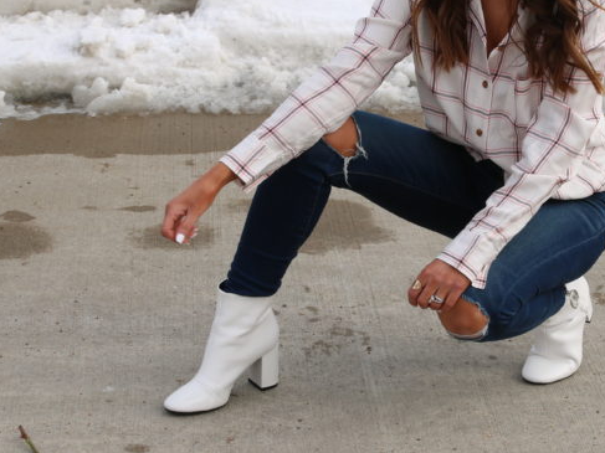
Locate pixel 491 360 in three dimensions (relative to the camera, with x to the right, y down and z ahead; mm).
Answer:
(400, 285, 3102)

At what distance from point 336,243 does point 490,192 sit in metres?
0.89

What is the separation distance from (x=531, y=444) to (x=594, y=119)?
0.62 meters

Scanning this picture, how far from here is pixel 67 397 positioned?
295cm

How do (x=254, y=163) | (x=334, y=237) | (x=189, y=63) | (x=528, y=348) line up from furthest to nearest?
(x=189, y=63)
(x=334, y=237)
(x=528, y=348)
(x=254, y=163)

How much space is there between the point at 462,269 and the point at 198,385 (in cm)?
63

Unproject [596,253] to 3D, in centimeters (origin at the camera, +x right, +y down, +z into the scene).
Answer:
(58, 5, 284)

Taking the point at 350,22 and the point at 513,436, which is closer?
the point at 513,436

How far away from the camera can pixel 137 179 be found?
421 centimetres

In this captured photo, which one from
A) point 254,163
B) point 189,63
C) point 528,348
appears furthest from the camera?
point 189,63

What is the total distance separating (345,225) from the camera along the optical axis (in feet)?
12.7

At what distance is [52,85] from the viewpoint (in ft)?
16.1

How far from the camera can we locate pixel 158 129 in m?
4.63

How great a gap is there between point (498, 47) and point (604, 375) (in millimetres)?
753

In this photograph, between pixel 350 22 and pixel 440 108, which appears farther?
pixel 350 22

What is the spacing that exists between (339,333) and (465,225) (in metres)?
0.46

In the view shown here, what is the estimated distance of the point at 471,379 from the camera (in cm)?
301

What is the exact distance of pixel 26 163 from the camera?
4327 mm

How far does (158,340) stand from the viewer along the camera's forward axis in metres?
3.20

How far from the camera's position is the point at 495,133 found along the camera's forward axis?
110 inches

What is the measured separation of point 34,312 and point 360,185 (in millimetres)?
905

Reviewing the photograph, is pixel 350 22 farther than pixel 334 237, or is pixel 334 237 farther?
pixel 350 22

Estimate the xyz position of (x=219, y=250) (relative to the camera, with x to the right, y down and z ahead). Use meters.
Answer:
(-0.21, 0.06, 3.73)
